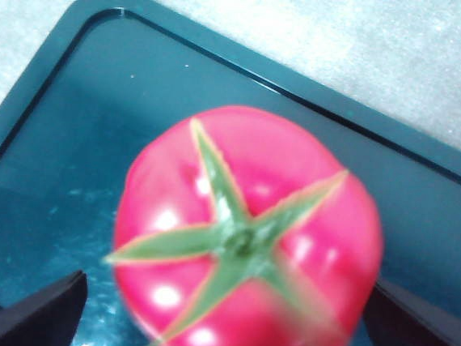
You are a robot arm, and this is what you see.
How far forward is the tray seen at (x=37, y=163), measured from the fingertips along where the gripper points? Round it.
about 5 cm

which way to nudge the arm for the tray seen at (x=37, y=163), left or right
left

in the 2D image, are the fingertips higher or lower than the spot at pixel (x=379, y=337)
higher

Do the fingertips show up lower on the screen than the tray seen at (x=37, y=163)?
yes

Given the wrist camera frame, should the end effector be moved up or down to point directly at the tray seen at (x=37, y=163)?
up

